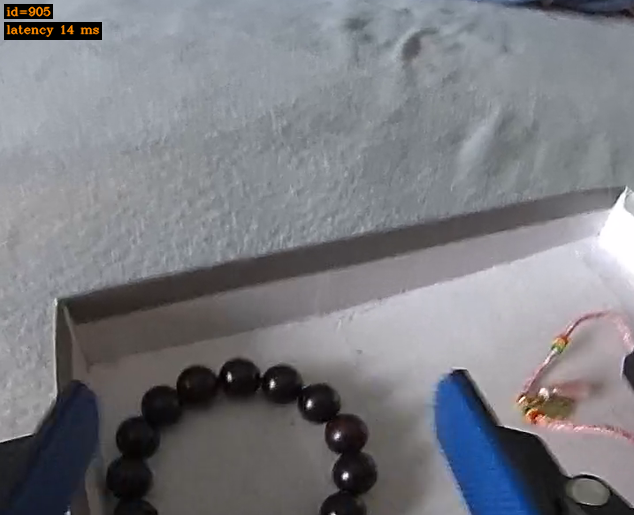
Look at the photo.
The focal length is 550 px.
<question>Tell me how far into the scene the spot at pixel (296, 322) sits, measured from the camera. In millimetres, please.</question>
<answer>Around 219 millimeters.</answer>
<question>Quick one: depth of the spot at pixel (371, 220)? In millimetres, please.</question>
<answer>It's 289 millimeters away.</answer>
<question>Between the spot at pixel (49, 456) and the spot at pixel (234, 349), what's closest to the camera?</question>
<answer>The spot at pixel (49, 456) is closest.</answer>
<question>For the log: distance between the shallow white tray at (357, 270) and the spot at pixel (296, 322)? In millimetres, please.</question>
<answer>roughly 32 millimeters</answer>
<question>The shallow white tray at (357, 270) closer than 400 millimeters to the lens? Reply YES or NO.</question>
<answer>YES</answer>
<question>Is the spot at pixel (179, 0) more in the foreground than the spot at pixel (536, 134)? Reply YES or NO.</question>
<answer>NO</answer>
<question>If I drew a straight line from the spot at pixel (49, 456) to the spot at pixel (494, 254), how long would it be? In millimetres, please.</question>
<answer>roughly 221 millimeters</answer>
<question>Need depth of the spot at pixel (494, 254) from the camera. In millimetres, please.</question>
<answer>That's 255 millimeters.</answer>
